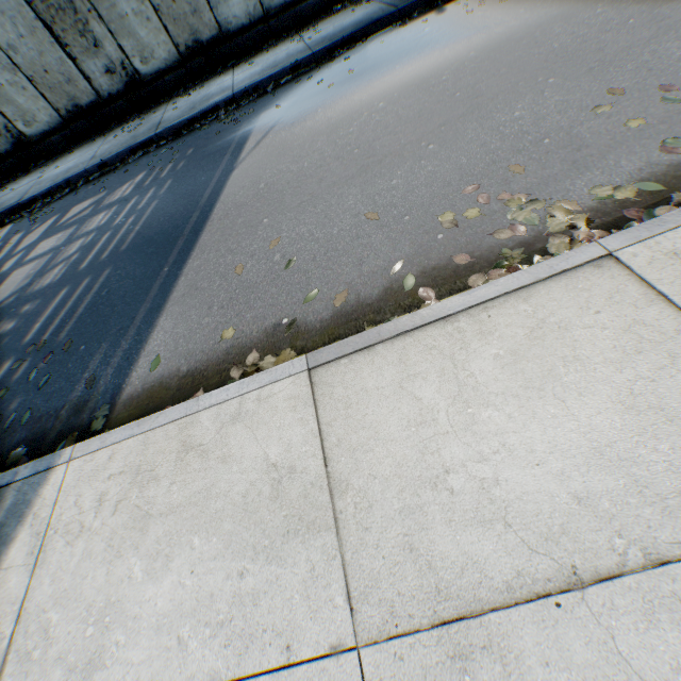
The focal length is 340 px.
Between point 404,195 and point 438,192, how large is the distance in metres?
0.33

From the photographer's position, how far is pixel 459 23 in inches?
224

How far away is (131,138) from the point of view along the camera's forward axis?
7.95 metres

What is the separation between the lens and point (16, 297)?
507 cm

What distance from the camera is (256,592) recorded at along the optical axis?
59.8 inches

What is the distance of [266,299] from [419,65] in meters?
4.75

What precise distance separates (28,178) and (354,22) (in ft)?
31.0

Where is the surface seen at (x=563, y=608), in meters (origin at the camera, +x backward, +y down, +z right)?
(-1.18, 0.92, 0.77)

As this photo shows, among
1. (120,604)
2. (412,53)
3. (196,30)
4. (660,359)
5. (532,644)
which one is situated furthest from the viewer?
(196,30)

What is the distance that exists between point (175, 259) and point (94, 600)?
338 centimetres

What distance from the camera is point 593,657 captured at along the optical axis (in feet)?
3.58

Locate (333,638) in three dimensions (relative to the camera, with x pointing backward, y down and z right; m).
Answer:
(-1.33, 1.17, -0.03)

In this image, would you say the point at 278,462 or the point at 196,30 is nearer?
the point at 278,462

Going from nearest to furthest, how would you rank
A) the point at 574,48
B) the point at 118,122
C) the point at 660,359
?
the point at 660,359
the point at 574,48
the point at 118,122

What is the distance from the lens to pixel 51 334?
4.02 metres

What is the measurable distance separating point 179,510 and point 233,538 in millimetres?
412

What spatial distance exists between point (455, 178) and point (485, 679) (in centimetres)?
340

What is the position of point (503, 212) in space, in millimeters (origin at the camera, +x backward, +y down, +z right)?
(-2707, -1019, 1299)

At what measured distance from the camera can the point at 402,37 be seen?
20.6ft

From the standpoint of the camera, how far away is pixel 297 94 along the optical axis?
6.39 metres

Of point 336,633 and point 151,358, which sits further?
point 151,358

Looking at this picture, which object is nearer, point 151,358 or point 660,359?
point 660,359

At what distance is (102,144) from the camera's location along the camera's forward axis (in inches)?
343
